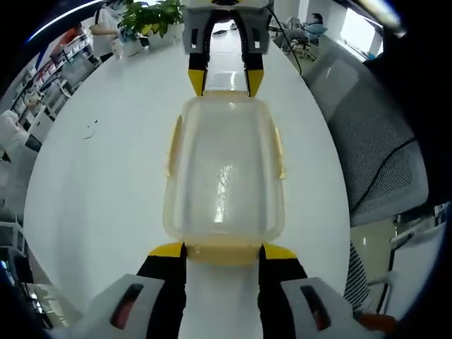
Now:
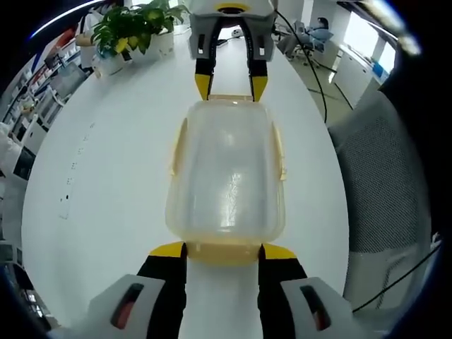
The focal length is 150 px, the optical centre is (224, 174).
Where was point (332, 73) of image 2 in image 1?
[328, 67]
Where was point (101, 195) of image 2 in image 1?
[134, 108]
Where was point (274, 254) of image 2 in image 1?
on the gripper
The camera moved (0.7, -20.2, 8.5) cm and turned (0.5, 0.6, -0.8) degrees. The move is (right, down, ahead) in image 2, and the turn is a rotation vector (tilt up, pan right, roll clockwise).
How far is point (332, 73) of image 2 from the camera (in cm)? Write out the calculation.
Match in image 1: (328, 67)
Lens distortion: too large to triangulate
Depth by eye ~ 227.4 cm
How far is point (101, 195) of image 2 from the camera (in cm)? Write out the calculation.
Match in image 1: (134, 108)
Lens distortion: too large to triangulate
Depth by eye ~ 20.6 cm
